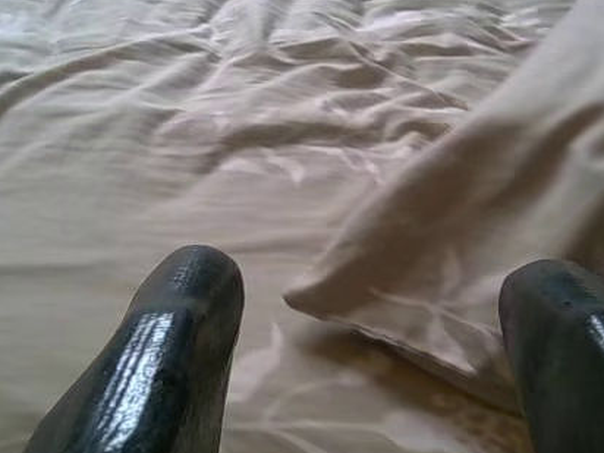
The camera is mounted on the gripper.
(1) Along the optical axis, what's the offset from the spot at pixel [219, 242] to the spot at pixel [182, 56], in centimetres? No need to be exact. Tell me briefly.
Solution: Just about 15 cm.
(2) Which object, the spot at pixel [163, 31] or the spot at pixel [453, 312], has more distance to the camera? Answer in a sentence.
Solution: I'd go with the spot at pixel [163, 31].
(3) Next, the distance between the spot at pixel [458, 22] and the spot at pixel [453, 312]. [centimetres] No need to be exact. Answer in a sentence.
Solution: The distance is about 37 cm.
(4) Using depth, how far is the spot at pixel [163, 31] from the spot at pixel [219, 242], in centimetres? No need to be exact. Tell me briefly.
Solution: Approximately 26 cm.
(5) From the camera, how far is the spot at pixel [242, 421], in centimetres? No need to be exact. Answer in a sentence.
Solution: It's 27 cm away.
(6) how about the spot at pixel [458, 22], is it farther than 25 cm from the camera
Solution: Yep.
